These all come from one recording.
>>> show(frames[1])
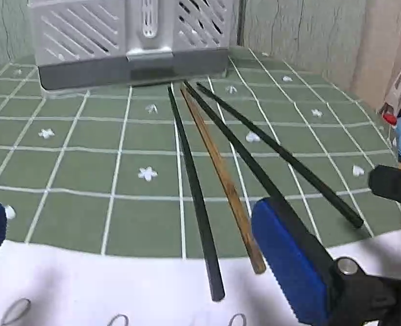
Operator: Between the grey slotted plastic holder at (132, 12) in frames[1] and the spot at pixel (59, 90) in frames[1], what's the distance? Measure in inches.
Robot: 4.8 inches.
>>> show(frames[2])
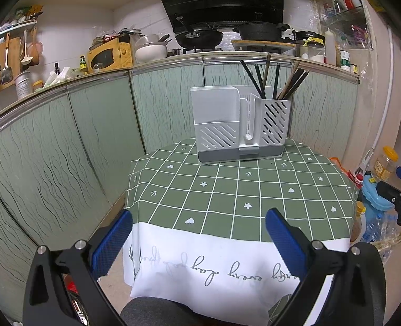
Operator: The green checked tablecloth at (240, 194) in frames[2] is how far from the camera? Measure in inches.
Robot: 12.3 inches.
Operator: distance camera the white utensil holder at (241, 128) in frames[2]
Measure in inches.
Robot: 14.4 inches.
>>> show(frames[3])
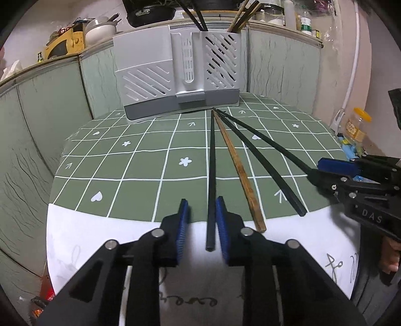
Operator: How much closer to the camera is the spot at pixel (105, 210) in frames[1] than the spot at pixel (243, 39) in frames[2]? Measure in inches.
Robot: 23.8 inches.
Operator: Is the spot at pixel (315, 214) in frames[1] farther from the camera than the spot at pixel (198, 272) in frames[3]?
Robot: Yes.
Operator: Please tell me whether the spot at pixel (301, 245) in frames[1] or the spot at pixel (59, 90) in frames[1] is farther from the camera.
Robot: The spot at pixel (59, 90) in frames[1].
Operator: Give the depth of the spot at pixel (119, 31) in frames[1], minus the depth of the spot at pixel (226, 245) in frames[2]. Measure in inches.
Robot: 2.6 inches.
